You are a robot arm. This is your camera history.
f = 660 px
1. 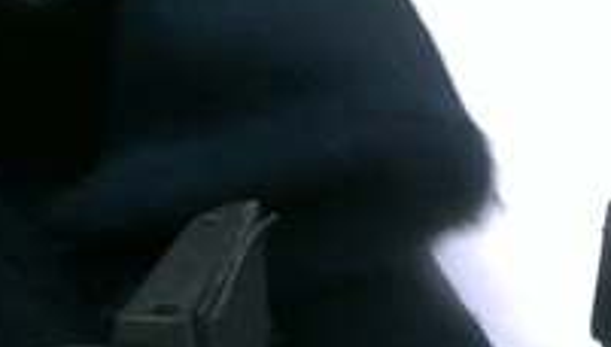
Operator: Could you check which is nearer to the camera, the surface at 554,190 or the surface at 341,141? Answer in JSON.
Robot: {"answer": "surface at 341,141"}
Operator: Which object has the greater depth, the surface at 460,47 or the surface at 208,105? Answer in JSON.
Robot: {"answer": "surface at 460,47"}
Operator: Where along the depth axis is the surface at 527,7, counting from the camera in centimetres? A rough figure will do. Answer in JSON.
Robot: {"answer_cm": 29}
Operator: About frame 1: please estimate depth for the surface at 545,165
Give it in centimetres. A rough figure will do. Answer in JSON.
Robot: {"answer_cm": 22}
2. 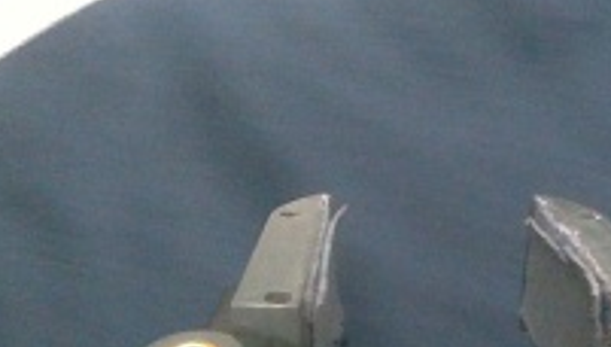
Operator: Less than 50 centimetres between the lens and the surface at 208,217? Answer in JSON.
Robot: {"answer": true}
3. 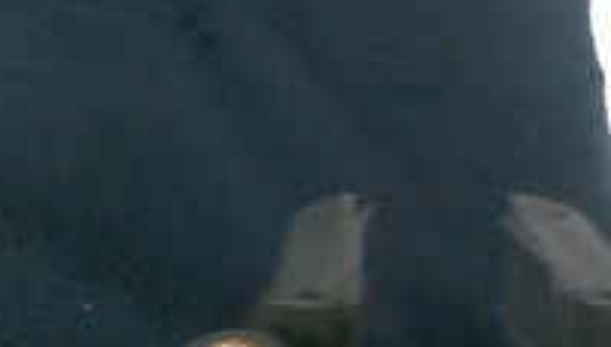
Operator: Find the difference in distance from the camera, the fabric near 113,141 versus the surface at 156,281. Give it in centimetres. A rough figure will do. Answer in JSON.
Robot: {"answer_cm": 4}
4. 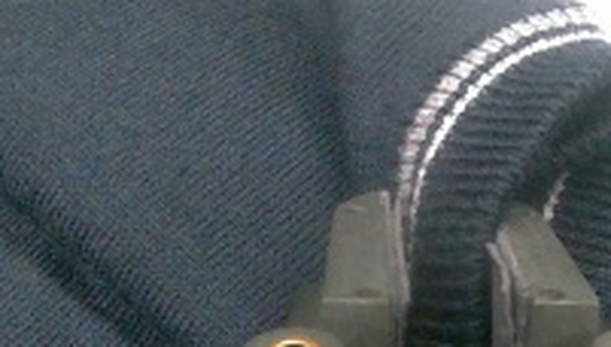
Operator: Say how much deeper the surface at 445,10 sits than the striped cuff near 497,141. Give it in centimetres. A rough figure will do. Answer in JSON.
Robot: {"answer_cm": 2}
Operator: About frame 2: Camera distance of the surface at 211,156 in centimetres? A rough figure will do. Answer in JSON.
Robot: {"answer_cm": 23}
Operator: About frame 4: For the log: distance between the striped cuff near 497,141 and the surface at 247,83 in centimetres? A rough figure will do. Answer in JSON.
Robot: {"answer_cm": 7}
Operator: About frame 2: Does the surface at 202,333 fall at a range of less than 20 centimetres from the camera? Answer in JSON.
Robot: {"answer": true}
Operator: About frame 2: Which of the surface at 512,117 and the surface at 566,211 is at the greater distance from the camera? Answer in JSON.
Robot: {"answer": "surface at 512,117"}
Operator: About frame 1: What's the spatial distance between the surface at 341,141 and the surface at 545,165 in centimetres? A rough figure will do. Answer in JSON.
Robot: {"answer_cm": 13}
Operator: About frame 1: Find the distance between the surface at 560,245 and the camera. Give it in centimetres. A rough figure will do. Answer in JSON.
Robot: {"answer_cm": 19}
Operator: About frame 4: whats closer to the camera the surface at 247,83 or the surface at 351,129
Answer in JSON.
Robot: {"answer": "surface at 351,129"}
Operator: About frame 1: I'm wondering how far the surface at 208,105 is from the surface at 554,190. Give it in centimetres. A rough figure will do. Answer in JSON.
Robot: {"answer_cm": 13}
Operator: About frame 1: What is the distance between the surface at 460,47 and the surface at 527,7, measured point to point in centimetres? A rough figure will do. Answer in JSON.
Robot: {"answer_cm": 5}
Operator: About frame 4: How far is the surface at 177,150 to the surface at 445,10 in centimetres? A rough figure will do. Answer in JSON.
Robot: {"answer_cm": 6}
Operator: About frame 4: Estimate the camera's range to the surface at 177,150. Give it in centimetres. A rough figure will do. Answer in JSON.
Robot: {"answer_cm": 13}
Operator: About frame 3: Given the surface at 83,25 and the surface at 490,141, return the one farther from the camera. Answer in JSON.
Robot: {"answer": "surface at 83,25"}
